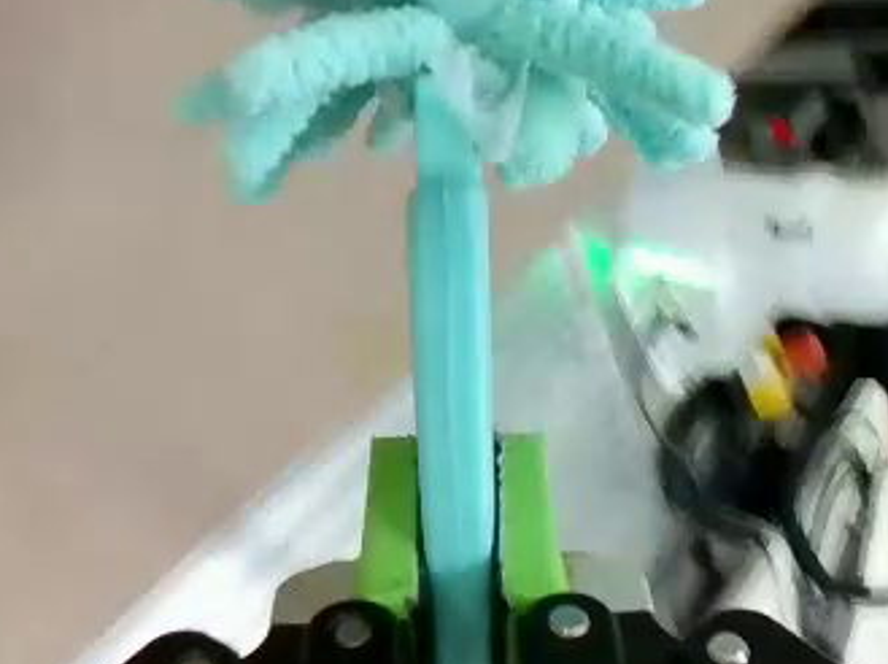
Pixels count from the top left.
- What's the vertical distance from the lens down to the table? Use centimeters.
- 35.3cm
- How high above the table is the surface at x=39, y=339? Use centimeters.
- 0.0cm
